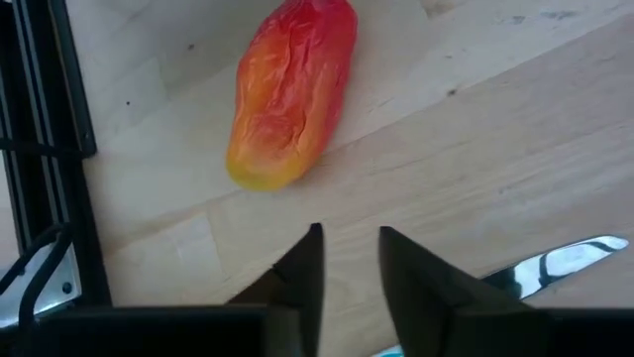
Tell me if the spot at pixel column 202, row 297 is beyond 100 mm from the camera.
yes
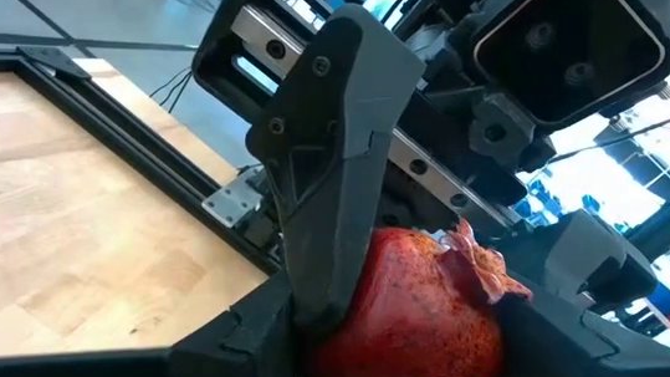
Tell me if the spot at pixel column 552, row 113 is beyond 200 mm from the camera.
no
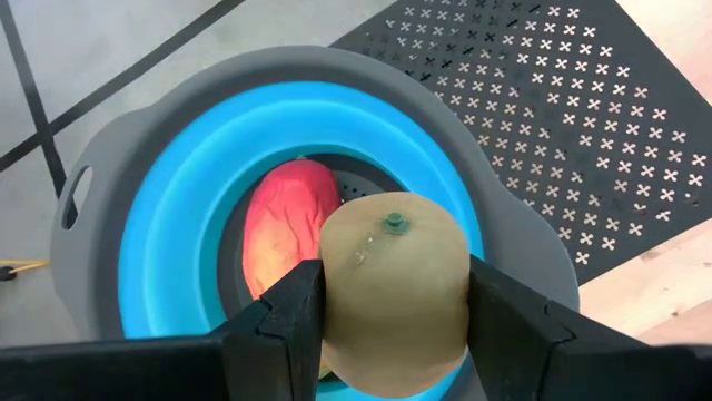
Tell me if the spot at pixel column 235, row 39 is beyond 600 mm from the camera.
yes
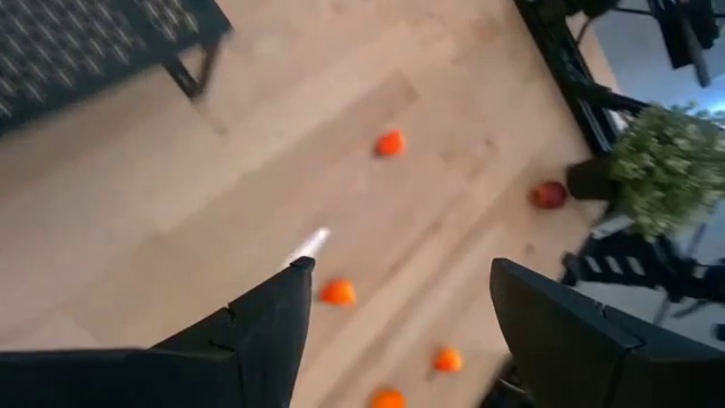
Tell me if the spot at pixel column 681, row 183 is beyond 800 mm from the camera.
no
